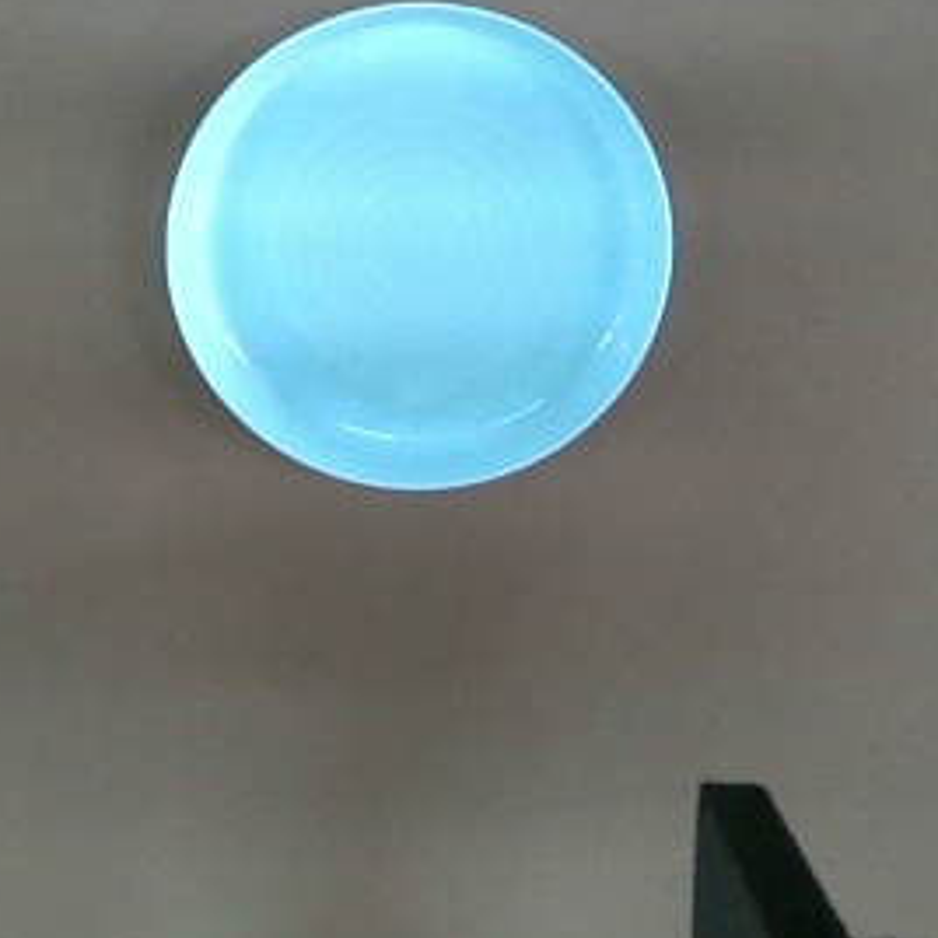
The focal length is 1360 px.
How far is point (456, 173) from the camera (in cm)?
49.9
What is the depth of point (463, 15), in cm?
47.3
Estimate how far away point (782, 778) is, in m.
0.593
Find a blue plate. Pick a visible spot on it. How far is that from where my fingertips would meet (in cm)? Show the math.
Where the fingertips would meet: pixel (311, 813), depth ≈ 16.4 cm
Blue plate: pixel (418, 250), depth ≈ 50.9 cm
Ahead = object depth - fingertip depth = 50.9 - 16.4 = 34.5 cm
Right of the fingertips ≈ 1.7 cm
Down from the fingertips ≈ -8.6 cm
Straight-line distance = √(ahead² + right² + down²) = √(34.5² + 1.7² + (-8.6)²) = 35.6 cm
